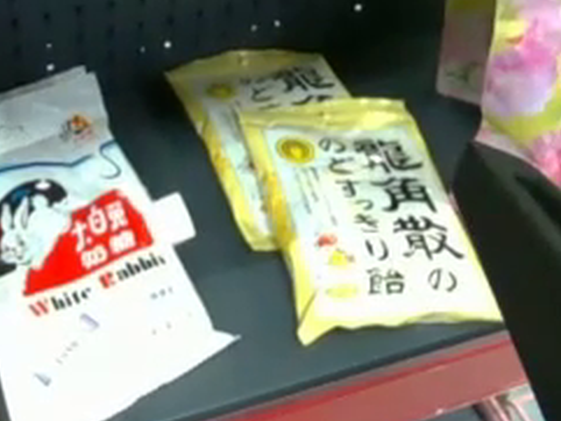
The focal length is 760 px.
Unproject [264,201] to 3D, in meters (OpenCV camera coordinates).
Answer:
(-0.013, -0.006, 0.527)

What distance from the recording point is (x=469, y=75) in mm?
623

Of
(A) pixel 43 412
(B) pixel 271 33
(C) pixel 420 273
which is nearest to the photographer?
(A) pixel 43 412

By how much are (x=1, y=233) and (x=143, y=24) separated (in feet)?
0.715

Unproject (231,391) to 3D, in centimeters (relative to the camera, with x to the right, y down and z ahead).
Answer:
(-2.9, 10.4, 44.5)

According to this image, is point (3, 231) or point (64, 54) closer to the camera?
point (3, 231)

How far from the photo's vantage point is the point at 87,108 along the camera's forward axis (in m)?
0.503

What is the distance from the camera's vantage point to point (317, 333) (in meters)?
0.473

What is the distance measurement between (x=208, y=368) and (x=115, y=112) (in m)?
0.229

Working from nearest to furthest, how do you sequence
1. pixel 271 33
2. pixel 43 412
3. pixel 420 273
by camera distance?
pixel 43 412 < pixel 420 273 < pixel 271 33

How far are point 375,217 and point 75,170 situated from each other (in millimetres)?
197

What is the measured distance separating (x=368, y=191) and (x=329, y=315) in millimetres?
101

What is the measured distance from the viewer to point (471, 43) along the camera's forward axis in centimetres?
61.0

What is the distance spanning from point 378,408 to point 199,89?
0.264 meters

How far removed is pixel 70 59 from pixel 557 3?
0.320 m

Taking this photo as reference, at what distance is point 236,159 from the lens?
54.4cm

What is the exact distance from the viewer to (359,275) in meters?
0.490

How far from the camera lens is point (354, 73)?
644mm

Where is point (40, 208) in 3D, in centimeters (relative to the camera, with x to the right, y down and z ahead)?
(-14.5, -0.1, 44.6)

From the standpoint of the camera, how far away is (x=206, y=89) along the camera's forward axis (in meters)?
0.588

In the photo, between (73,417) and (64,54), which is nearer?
(73,417)

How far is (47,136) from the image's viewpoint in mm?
487

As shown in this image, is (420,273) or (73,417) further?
(420,273)
